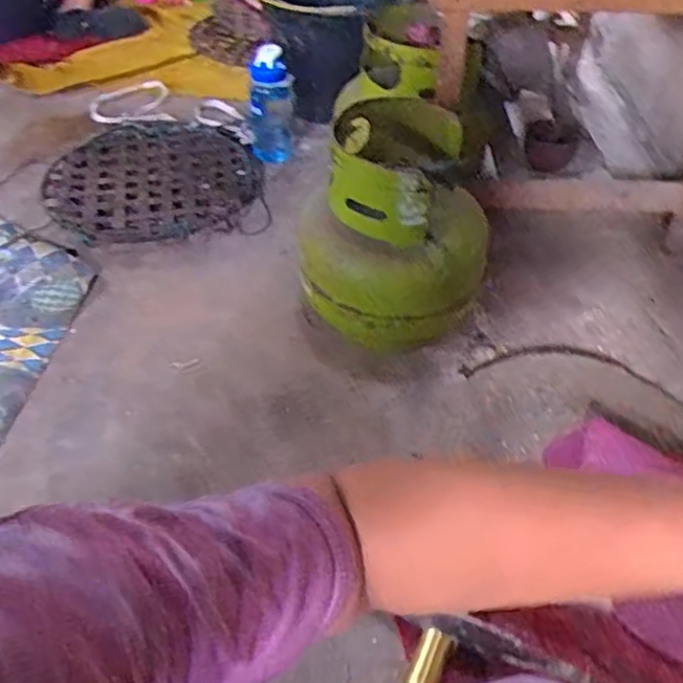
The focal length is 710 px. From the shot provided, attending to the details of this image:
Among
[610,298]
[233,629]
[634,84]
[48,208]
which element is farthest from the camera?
[634,84]

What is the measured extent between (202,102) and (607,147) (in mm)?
958

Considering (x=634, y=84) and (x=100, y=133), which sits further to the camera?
(x=100, y=133)

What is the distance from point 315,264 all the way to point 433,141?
0.253 meters

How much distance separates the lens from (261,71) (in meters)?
1.393

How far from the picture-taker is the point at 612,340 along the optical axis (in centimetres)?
109.1

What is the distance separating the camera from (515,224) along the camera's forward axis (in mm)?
1214

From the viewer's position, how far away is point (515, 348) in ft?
3.574

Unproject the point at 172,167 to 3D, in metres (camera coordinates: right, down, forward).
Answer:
(-0.346, -0.357, 1.448)

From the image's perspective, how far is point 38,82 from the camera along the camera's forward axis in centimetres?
195.8

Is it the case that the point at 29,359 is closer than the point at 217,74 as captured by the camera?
Yes

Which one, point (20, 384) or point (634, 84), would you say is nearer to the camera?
point (20, 384)

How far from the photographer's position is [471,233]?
89.5cm

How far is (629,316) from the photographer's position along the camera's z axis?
1096 millimetres

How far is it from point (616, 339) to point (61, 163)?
1135 mm

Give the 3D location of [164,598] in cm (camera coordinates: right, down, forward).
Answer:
(-6.6, 9.6, 26.3)

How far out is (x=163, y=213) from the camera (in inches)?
51.44

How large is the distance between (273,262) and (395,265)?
360mm

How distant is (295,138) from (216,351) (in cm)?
59.4

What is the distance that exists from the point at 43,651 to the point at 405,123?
87.0cm

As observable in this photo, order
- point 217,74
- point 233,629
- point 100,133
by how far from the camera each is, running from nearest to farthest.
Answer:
point 233,629
point 100,133
point 217,74

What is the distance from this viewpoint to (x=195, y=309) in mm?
1082

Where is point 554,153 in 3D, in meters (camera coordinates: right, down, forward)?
(0.365, -0.322, 1.209)
